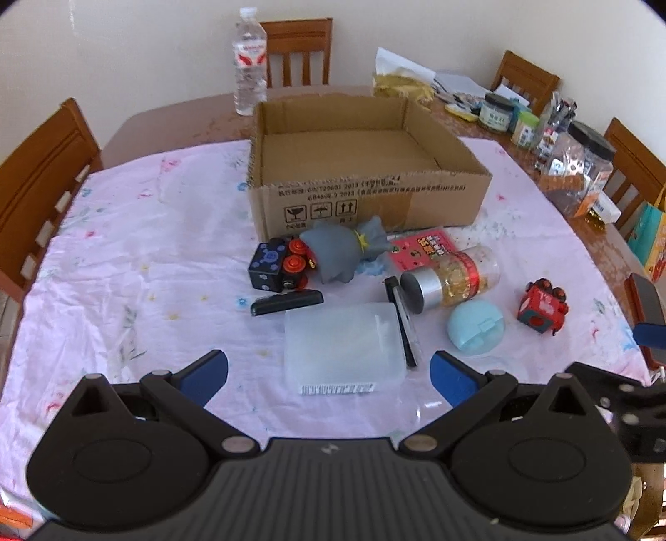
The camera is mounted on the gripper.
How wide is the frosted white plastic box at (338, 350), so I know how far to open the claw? The frosted white plastic box at (338, 350): about 82 mm.
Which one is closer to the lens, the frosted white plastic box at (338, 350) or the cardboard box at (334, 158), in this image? That's the frosted white plastic box.
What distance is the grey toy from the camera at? That's 265 mm.
